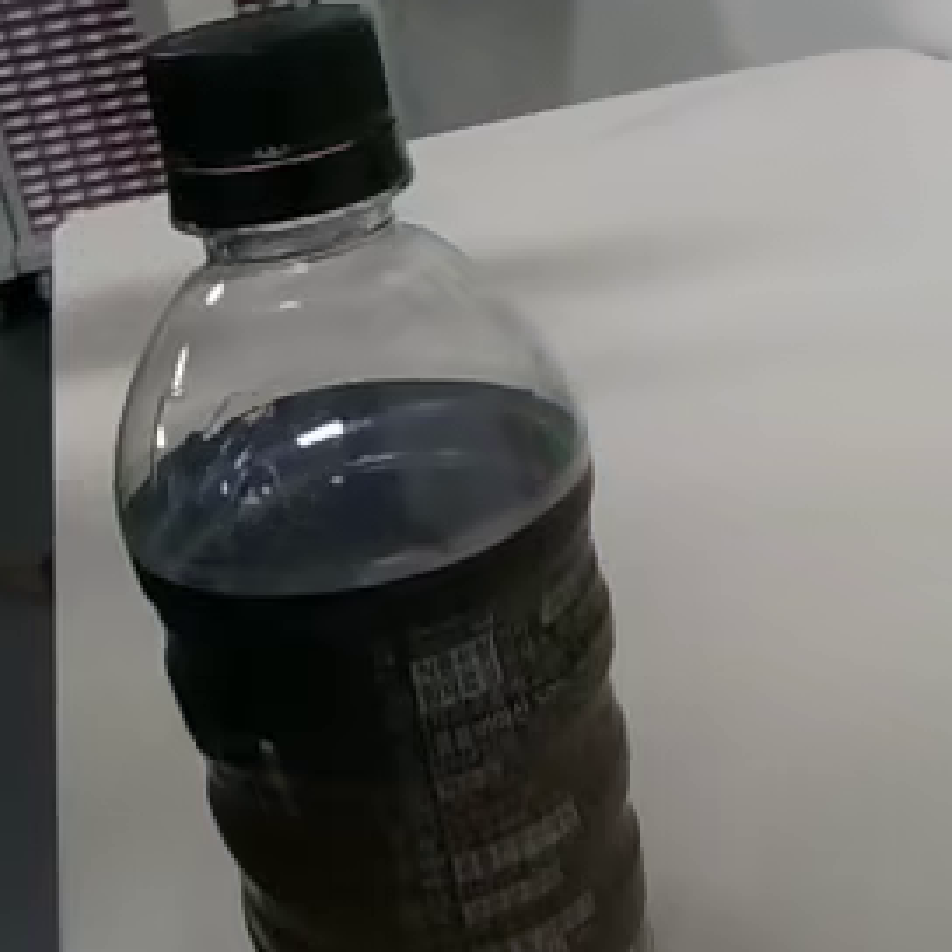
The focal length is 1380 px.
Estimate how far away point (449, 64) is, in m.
2.211
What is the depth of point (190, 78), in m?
0.164
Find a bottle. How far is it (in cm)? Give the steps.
Position in the image: (397, 680)
Endpoints: (160, 621), (596, 560)
Size in the image = √((596 − 160)² + (621 − 560)²) = 440 px
True size ≈ 6.3 cm
Distance from the camera = focal length × true size / size in the image = 1380 × 6.3 / 440 = 19.8 cm
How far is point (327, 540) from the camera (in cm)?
17.5
